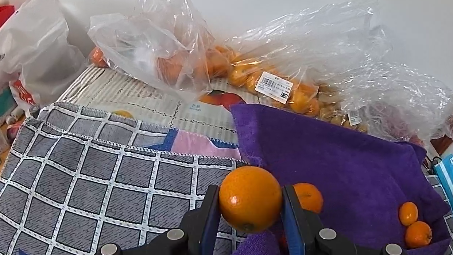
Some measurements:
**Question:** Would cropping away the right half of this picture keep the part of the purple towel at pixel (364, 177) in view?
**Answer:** no

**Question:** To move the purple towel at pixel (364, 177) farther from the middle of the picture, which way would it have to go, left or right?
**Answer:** right

